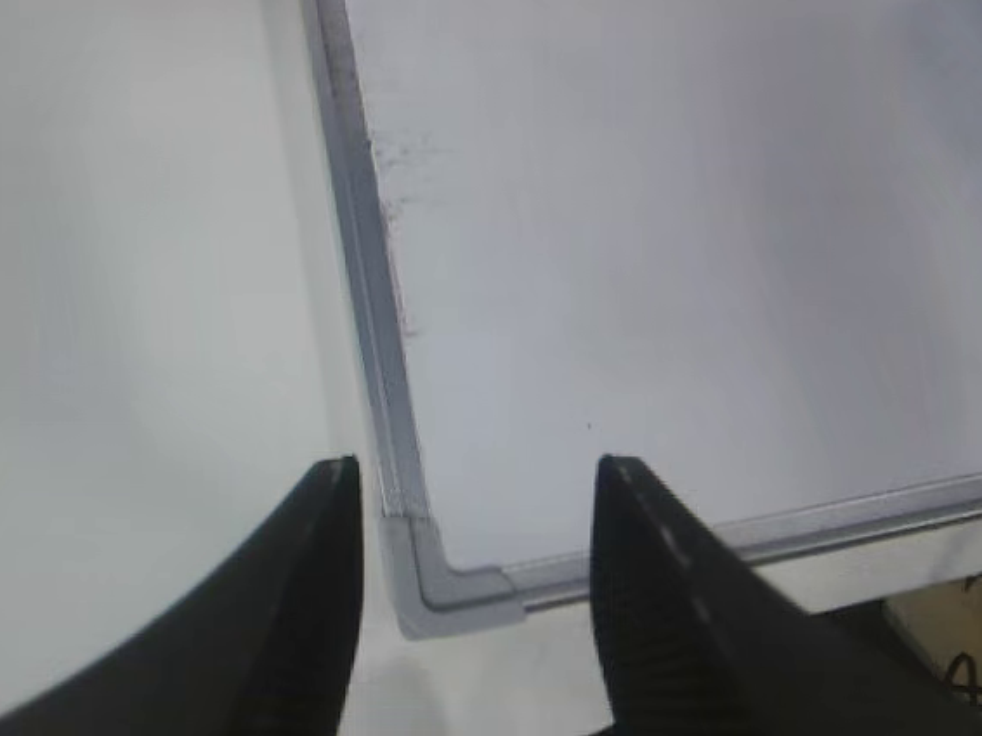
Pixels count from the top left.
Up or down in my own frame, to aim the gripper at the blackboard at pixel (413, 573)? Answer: Down.
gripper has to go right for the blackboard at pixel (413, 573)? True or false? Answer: False
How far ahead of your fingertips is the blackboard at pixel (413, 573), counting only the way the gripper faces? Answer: About 0.159m.
